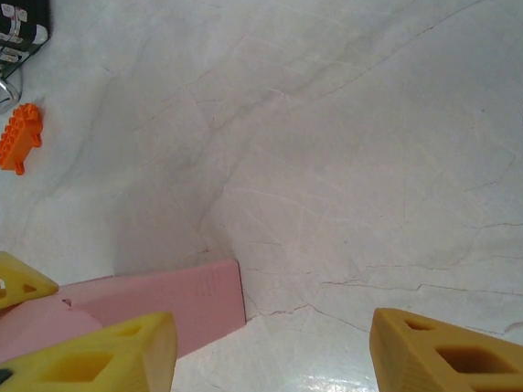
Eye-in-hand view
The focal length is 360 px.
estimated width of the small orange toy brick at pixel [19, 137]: 2 inches.
